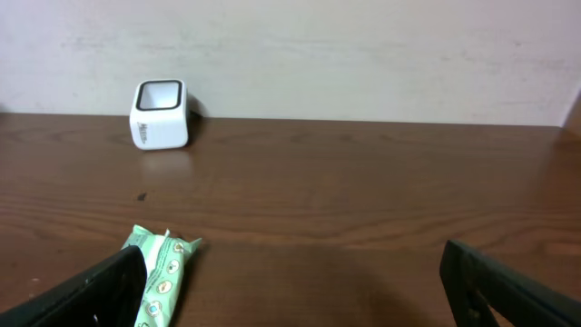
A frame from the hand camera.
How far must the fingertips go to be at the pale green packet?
About 20.6 cm.
